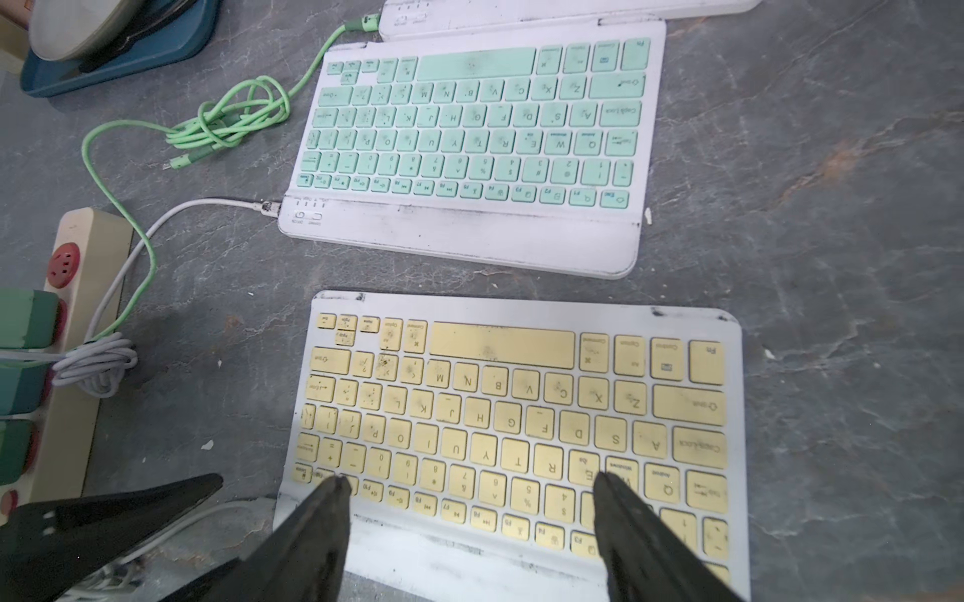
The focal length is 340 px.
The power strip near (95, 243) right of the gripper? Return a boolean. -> false
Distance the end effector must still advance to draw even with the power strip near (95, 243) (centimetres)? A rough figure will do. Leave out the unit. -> 21
